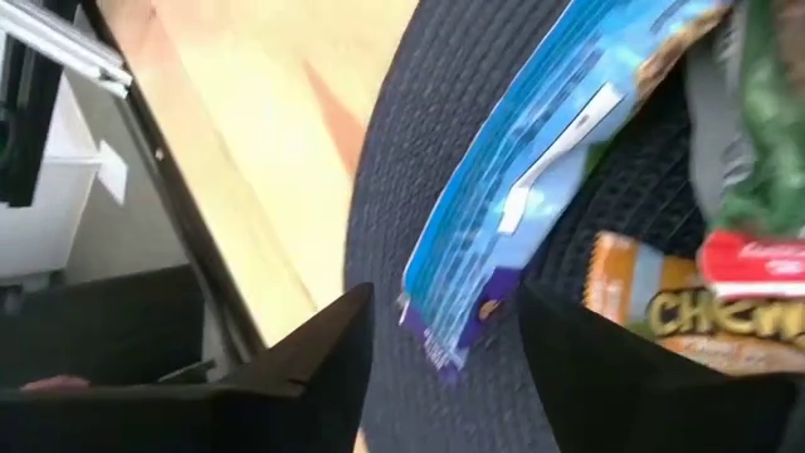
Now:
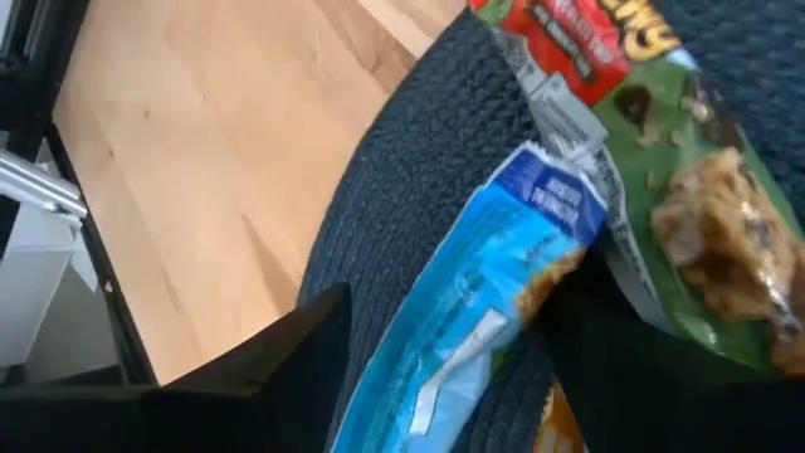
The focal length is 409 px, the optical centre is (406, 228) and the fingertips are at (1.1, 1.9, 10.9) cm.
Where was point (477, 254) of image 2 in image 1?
[592, 34]
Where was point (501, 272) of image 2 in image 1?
[622, 44]
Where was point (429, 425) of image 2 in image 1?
[517, 226]
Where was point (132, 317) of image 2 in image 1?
[186, 183]
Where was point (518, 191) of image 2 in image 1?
out of view
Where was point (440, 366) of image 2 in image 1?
[539, 156]
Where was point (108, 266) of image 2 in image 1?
[158, 133]
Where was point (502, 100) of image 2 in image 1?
out of view
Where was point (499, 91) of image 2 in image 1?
out of view
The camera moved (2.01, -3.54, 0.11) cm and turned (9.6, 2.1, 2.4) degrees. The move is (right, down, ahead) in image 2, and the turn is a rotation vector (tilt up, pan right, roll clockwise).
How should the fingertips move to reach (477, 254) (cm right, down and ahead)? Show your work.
In image 1: (592, 34)
Lens distortion: small
Without the rotation = (592, 34) rotated by (-9.6, -2.1, -2.4) degrees = (557, 108)
Disparity in y = 108 - 254 = -146 px
Pixels from centre = 108 - 228 = -120 px
Depth = (focal length * move down - pixels from centre * move ahead) / disparity = (409 * (-3.54) - (-120) * 0.11) / (-146) = (-1447.86 - (-13.2)) / (-146) = -1434.66 / (-146) = 9.8 cm
Right of the camera = (x - centre x) * depth / focal length = (477 - 406) * 9.8 / 409 = 1.7 cm
Down from the camera = (y - centre y) * depth / focal length = (254 - 228) * 9.8 / 409 = 0.6 cm
Offset = (right, down, depth) - fingertips = (1.7, 0.6, 9.8) - (1.1, 1.9, 10.9) = (0.6, -1.3, -1.1) cm
Between the fingers? maybe
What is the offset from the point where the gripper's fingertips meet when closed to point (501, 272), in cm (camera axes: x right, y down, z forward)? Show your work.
In image 1: (622, 44)
Lens distortion: small
Without the rotation = (622, 44) rotated by (-9.6, -2.1, -2.4) degrees = (585, 116)
Disparity in y = 116 - 272 = -156 px
Pixels from centre = 116 - 228 = -112 px
Depth = (focal length * move down - pixels from centre * move ahead) / disparity = (409 * (-3.54) - (-112) * 0.11) / (-156) = (-1447.86 - (-12.32)) / (-156) = -1435.54 / (-156) = 9.2 cm
Right of the camera = (x - centre x) * depth / focal length = (501 - 406) * 9.2 / 409 = 2.1 cm
Down from the camera = (y - centre y) * depth / focal length = (272 - 228) * 9.2 / 409 = 1.0 cm
Offset = (right, down, depth) - fingertips = (2.1, 1.0, 9.2) - (1.1, 1.9, 10.9) = (1.0, -0.9, -1.7) cm
Between the fingers? maybe
